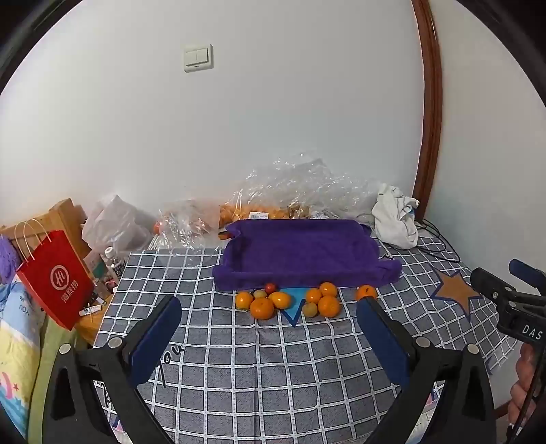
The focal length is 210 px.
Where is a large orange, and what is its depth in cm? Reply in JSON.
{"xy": [262, 309], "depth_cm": 34.6}
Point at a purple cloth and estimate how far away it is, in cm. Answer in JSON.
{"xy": [298, 252], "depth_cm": 50.3}
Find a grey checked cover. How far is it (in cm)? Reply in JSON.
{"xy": [272, 381], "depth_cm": 25.5}
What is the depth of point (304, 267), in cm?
46.0
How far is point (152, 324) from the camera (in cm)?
7.7
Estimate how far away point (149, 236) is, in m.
0.658
